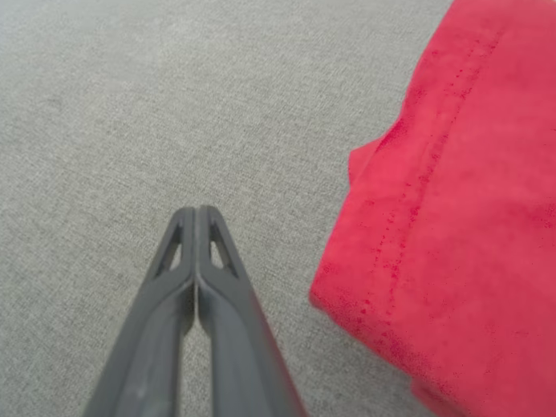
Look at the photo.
> Give the 3D distance separating the spot at <335, 336> and the spot at <540, 214>.
71 millimeters
> Camera-to-spot at <335, 336> range?
144 millimeters
> Of the spot at <459, 181> and the spot at <230, 90>, which one is farther from the camera?
The spot at <230, 90>
> I'm trying to tell which is farther from the camera, the spot at <52, 288> or the spot at <540, 214>.
The spot at <52, 288>
> From where this photo was taken, how far away is the spot at <551, 131>?
123 millimeters
> Estimate the distance that separates the spot at <465, 44> and the spot at <52, 288>.
178 millimeters
> Say the depth of the spot at <465, 44>.
133 millimeters
